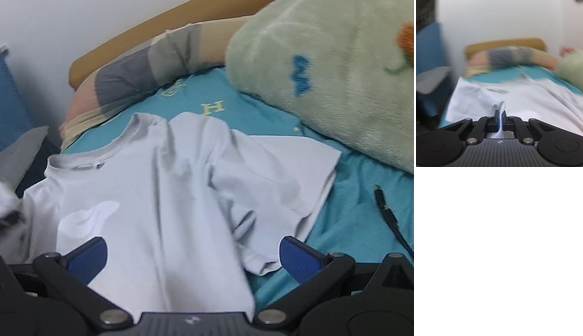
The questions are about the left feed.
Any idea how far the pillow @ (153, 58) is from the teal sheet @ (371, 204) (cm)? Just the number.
59.6

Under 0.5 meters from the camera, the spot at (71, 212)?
Yes

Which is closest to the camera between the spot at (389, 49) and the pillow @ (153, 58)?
spot at (389, 49)

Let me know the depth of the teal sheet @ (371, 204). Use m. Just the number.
0.224

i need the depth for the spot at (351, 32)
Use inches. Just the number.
9.2

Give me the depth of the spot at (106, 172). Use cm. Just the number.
38.8

